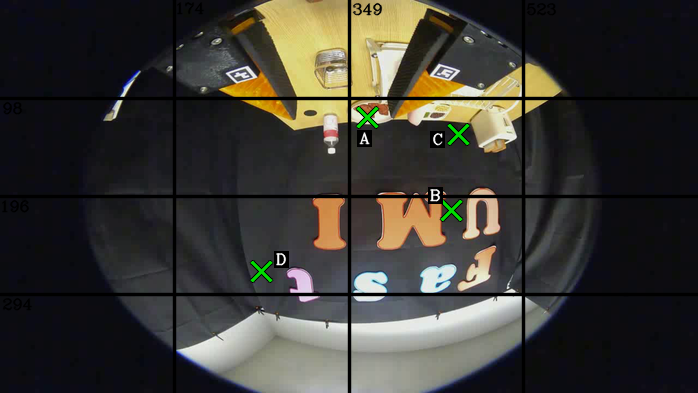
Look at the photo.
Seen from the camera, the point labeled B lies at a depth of 747 mm.
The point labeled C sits 751 mm from the camera.
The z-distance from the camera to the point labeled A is 659 mm.
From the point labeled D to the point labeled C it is 1356 mm.
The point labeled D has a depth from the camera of 814 mm.
